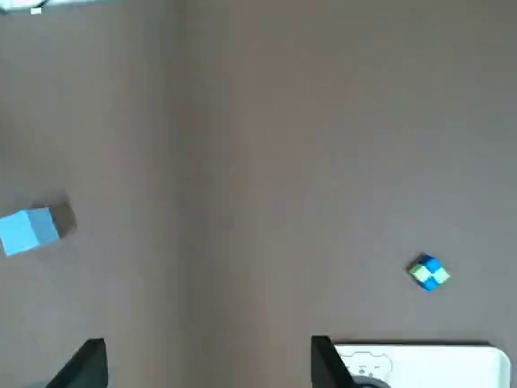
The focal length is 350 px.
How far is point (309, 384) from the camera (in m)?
0.59
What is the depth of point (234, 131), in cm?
56.5
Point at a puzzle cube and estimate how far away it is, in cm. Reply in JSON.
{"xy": [428, 272], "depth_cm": 54.6}
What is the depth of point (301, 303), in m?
0.58
